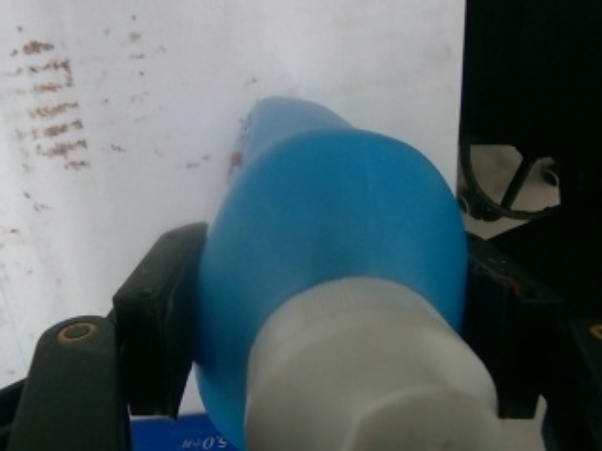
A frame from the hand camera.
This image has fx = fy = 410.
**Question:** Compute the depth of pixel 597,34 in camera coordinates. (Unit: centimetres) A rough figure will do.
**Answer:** 37 cm

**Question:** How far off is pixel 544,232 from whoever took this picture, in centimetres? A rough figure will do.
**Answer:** 45 cm

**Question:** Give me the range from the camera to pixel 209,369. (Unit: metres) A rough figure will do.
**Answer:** 0.08 m

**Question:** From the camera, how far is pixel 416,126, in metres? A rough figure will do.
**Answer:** 0.29 m

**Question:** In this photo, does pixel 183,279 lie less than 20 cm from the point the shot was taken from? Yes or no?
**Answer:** yes

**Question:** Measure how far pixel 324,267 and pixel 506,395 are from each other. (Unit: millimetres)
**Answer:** 44 mm

